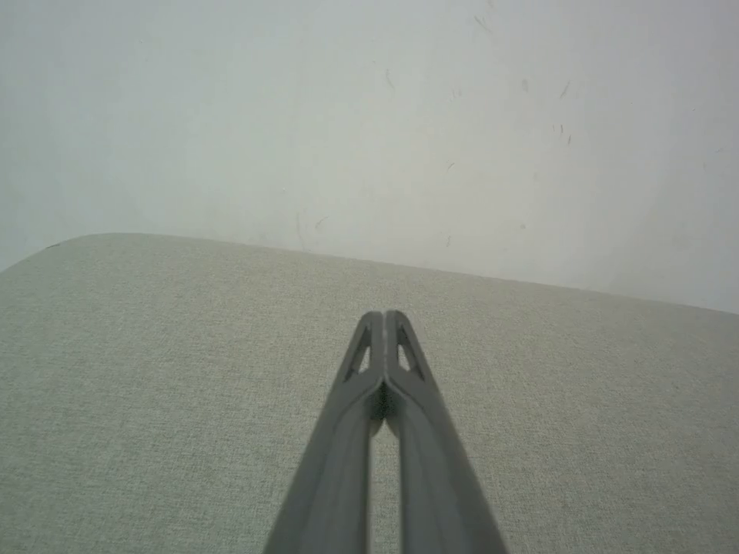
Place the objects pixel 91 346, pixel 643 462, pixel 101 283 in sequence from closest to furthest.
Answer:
pixel 643 462
pixel 91 346
pixel 101 283

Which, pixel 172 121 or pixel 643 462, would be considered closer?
pixel 643 462

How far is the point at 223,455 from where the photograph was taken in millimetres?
232

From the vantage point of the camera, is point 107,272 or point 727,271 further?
point 727,271

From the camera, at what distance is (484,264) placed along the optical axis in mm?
691

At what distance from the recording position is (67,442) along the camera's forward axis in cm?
23.1

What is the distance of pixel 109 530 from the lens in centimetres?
19.4

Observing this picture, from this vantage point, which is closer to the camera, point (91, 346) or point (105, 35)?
point (91, 346)

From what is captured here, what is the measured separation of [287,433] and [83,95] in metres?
0.620

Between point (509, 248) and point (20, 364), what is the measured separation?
2.155ft

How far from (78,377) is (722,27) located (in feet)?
2.894

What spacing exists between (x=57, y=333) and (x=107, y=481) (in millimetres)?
160

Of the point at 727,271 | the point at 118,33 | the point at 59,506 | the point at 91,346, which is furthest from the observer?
the point at 727,271

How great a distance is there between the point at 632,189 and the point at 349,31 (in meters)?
0.524

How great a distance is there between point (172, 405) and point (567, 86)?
643mm

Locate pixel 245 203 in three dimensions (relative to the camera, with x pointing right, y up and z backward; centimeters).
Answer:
(-20.5, 12.2, -65.4)

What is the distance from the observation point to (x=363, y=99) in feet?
1.880

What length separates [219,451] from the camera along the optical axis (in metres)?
0.234

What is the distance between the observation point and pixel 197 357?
0.300m

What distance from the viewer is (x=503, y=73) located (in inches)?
21.63

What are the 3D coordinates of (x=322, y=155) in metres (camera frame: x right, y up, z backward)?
(-0.073, 0.191, -0.613)

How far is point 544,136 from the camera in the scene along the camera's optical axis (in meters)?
0.586

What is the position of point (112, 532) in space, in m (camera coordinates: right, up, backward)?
(-0.134, -0.132, -0.193)
